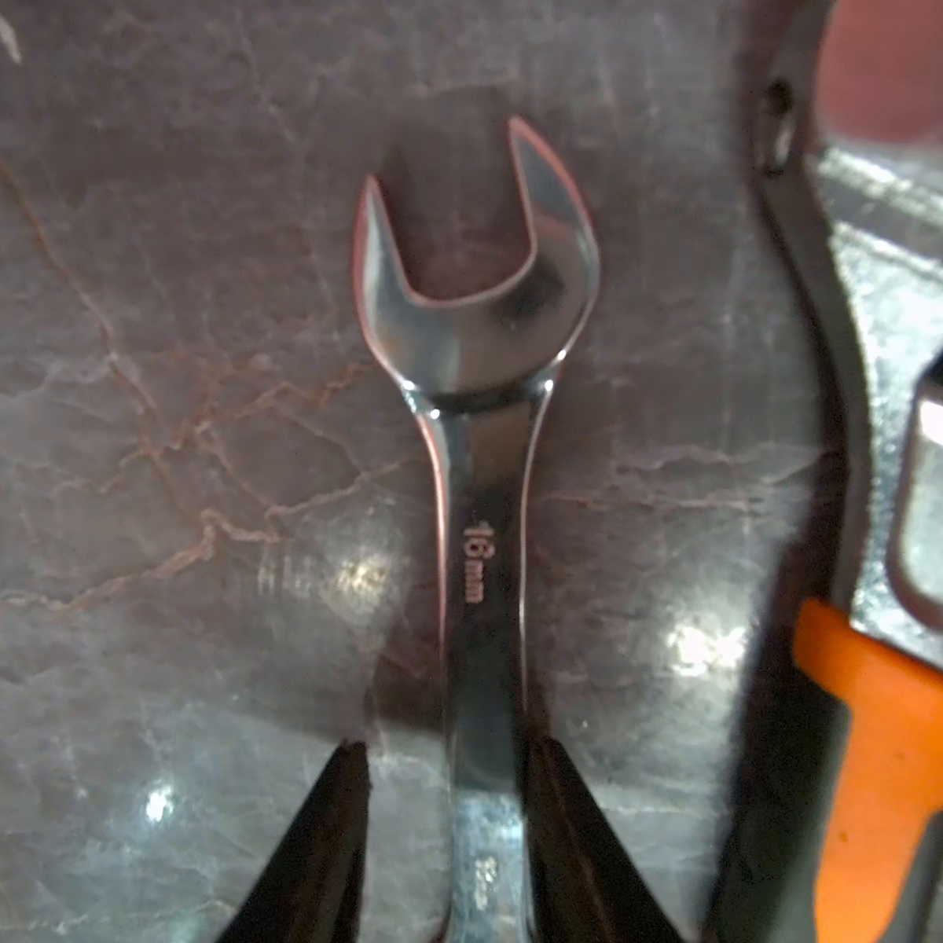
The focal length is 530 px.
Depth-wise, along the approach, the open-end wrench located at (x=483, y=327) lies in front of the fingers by 1.1 centimeters.
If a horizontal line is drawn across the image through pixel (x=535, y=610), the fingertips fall below it.
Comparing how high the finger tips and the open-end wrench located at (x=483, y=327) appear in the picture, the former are lower.
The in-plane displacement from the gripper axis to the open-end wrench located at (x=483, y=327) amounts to 0.5 centimeters to the right and 7.1 centimeters up.
